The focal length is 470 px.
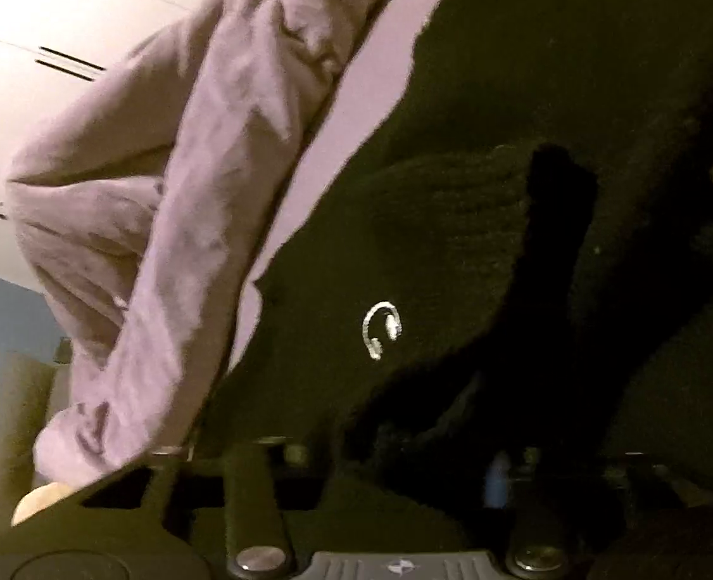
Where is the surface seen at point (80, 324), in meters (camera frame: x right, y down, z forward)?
(-0.534, 0.061, 0.807)

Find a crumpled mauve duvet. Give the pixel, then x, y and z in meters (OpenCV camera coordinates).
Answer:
[190, 164], at (-0.172, -0.129, 0.462)

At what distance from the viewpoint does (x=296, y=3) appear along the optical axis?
1.308 feet

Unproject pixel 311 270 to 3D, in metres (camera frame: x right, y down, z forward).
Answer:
(-0.030, -0.013, 0.317)

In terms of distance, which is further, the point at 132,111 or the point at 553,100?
the point at 132,111

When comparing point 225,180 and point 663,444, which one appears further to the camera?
point 225,180

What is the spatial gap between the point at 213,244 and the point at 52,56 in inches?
73.00

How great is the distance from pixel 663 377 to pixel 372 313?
152 millimetres

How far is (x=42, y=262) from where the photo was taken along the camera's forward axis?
0.742 meters

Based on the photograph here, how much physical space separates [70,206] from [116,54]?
1.424 meters

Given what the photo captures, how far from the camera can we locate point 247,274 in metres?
0.493

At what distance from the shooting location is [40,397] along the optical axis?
4.911 feet

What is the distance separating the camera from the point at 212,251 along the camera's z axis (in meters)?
0.471

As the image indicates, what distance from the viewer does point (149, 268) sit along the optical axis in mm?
517

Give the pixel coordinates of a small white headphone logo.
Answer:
(381, 329)

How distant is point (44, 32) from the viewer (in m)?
1.467

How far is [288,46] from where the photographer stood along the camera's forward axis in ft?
1.370

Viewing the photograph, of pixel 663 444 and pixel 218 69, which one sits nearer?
pixel 663 444

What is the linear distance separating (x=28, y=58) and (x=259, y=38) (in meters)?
1.884
